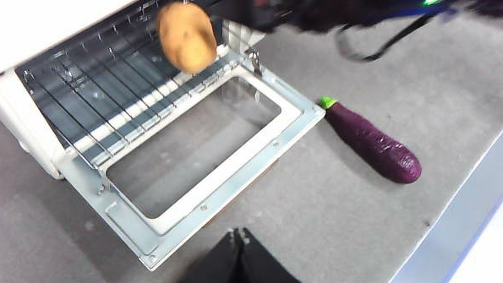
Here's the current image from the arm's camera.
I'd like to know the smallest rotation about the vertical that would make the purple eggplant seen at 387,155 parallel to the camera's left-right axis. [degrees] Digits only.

47

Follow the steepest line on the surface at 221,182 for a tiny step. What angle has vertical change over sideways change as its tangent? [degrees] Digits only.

6

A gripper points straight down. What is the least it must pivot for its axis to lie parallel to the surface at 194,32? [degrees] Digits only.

49

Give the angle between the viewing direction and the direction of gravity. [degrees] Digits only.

34

